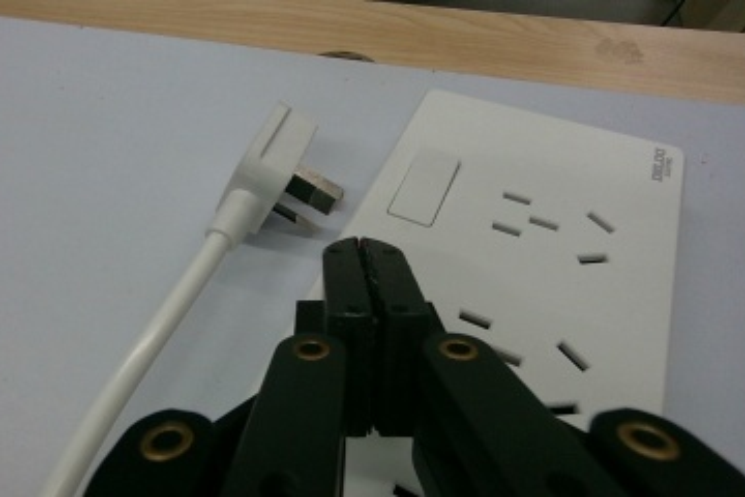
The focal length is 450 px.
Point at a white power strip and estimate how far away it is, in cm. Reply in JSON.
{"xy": [522, 201], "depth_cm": 13.4}
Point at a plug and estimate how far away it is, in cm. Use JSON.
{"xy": [270, 172], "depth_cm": 13.7}
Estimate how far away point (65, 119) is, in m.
0.212
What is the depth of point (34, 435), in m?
0.128
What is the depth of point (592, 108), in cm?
19.3
